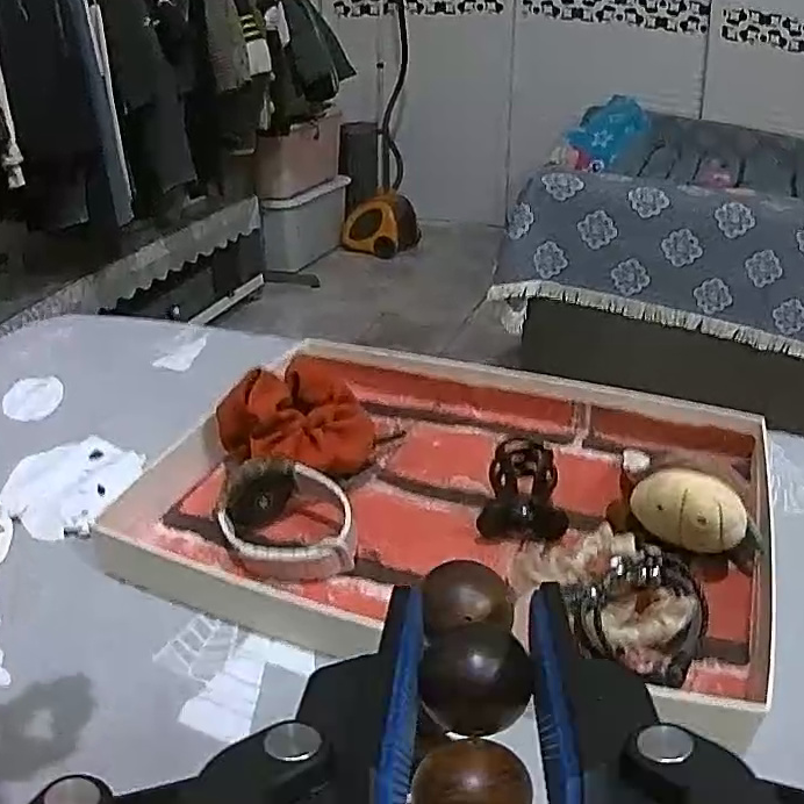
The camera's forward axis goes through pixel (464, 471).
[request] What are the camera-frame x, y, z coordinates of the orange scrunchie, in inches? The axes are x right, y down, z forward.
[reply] (-3.6, -0.3, 16.2)
